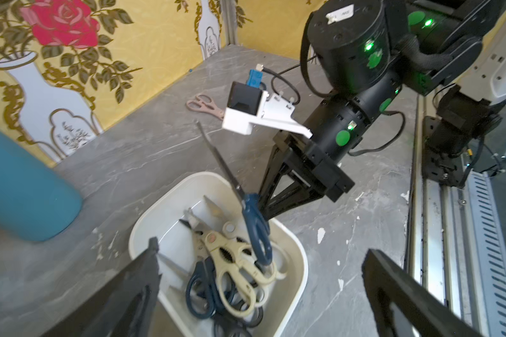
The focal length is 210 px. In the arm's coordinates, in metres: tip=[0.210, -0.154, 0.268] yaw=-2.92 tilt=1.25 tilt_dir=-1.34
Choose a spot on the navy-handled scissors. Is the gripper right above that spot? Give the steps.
Navy-handled scissors: pixel (252, 216)
Going straight down, the gripper lands at: (266, 330)
Gap right in the image ≈ -0.010 m
Gap up in the image ≈ 0.066 m
Image right, in the arm's axes = (cos(yaw), sin(yaw)) = (cos(-2.92), sin(-2.92)) = (-0.976, -0.220)
Image up, in the arm's axes = (-sin(yaw), cos(yaw)) = (0.220, -0.976)
Move = gap right * image right + gap up * image up = -0.010 * (-0.976, -0.220) + 0.066 * (0.220, -0.976) = (0.024, -0.062) m
Target = tip + move = (0.210, -0.154) + (0.024, -0.062) = (0.234, -0.216) m
Distance to move = sqrt(0.024^2 + (-0.062)^2) = 0.066 m
Lined up (within 0.02 m)? 0.066 >= 0.02, so no
